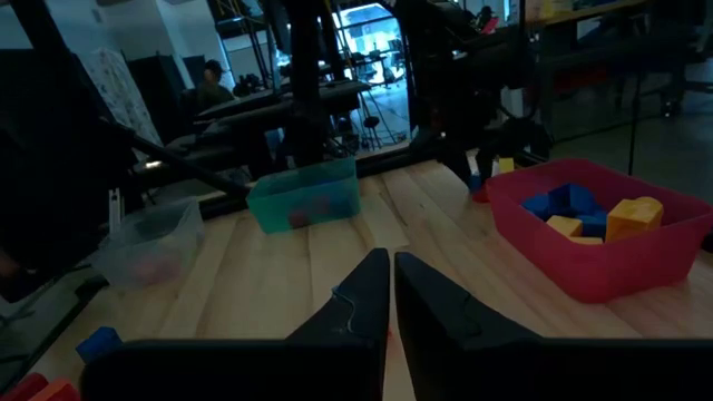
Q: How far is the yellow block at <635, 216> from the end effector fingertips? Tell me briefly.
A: 30.6 cm away.
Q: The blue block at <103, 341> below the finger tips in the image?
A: Yes.
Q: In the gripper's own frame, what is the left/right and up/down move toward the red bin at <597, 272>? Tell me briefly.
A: You'd move 18.6 cm to the right and 10.3 cm down.
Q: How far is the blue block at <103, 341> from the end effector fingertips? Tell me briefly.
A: 41.3 cm away.
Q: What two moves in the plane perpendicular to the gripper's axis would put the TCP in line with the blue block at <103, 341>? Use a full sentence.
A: Move the gripper 28.3 cm to the left and 21.6 cm down.
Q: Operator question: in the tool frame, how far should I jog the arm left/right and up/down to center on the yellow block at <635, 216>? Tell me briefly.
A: You'd move 22.9 cm to the right and 6.5 cm down.
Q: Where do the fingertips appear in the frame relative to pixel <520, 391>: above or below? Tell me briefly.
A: The fingertips appear above pixel <520, 391> in the frame.
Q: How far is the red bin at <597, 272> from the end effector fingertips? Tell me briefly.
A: 26.8 cm away.
